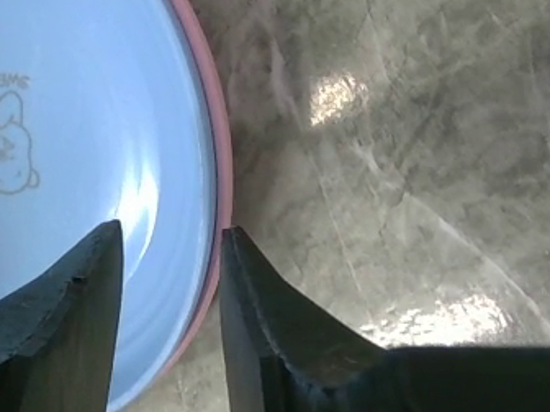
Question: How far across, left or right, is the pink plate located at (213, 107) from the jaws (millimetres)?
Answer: 11 mm right

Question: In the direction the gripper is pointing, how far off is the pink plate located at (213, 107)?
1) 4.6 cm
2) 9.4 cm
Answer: 1

